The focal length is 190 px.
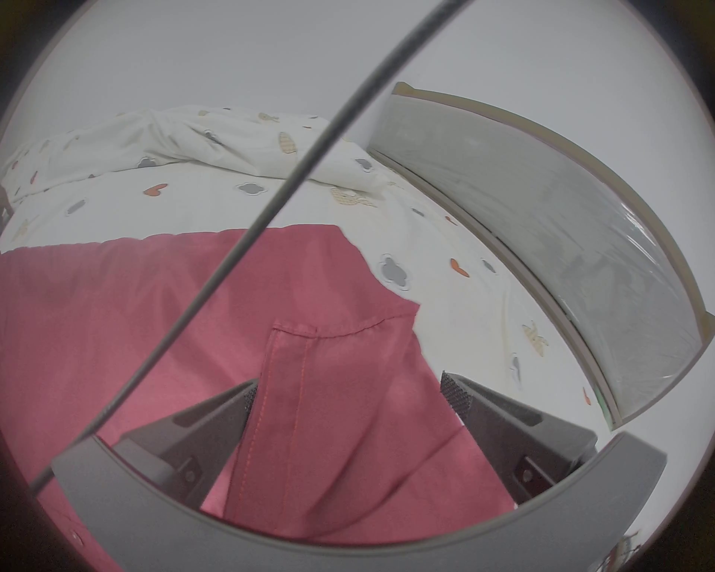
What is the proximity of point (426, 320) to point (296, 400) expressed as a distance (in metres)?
0.134

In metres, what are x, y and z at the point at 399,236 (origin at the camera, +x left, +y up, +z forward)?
(-0.062, 0.074, 0.277)

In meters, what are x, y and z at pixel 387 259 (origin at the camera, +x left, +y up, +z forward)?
(-0.036, 0.032, 0.223)

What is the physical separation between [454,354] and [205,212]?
29.1 centimetres

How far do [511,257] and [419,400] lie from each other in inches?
20.38

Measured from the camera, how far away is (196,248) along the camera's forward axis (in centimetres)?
12.1

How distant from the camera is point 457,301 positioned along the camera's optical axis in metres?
0.220

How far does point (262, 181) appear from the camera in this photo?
0.258m

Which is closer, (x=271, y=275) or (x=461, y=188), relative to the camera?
(x=271, y=275)

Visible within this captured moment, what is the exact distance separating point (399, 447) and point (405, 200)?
1.545ft

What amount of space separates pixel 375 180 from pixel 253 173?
21.2 centimetres

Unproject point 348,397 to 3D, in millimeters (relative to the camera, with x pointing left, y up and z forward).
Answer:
(5, -63, 99)

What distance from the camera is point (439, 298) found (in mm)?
208

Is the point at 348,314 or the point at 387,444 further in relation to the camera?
the point at 348,314

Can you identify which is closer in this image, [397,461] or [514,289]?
[397,461]

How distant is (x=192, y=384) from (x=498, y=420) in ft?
0.446

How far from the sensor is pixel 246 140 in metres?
0.235

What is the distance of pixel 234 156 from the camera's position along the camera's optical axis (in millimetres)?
239

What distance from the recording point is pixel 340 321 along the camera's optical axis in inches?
5.22

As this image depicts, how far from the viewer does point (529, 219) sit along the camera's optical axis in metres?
0.378

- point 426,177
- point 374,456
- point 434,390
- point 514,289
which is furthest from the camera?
point 426,177

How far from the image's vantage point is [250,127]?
0.250 m

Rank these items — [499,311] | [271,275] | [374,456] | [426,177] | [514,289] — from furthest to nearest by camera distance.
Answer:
[426,177]
[514,289]
[499,311]
[271,275]
[374,456]
